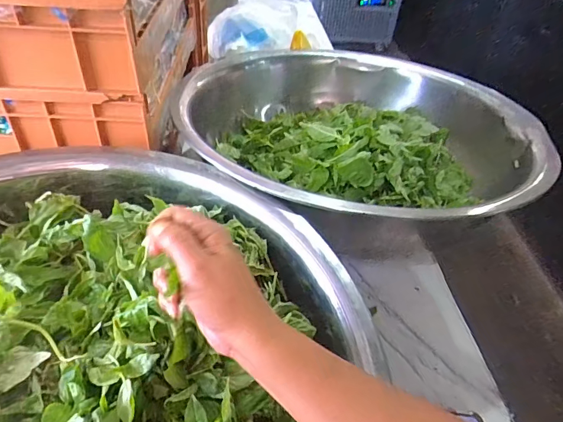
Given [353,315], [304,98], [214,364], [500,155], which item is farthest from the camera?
[304,98]

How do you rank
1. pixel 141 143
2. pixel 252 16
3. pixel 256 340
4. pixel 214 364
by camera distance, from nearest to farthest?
pixel 256 340
pixel 214 364
pixel 141 143
pixel 252 16

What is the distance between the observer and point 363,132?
0.657 m

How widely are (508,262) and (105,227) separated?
52.5 centimetres

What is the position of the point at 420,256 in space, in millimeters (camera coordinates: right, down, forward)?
(225, 74, 680)

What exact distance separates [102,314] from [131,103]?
28.3 centimetres

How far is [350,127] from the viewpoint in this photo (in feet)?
2.205

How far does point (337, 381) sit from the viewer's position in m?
0.281

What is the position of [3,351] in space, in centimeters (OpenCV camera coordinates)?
(-23.4, 11.9, 34.0)

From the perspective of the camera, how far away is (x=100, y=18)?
1.519ft

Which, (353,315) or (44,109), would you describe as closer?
(353,315)

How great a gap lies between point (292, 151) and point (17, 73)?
1.335 ft

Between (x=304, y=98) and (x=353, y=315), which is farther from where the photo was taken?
(x=304, y=98)

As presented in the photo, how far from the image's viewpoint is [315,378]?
280 millimetres

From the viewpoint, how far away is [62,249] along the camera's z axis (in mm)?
448

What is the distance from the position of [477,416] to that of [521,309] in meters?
0.179

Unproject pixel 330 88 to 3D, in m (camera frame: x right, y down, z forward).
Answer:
(0.111, -0.277, 0.935)

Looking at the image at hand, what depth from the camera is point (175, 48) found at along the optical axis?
0.773 meters

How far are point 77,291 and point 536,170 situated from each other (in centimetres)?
64.1

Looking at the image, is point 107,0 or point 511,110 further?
point 511,110

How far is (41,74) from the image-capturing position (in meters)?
0.509

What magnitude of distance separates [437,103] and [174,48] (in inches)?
22.84

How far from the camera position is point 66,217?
0.471 meters
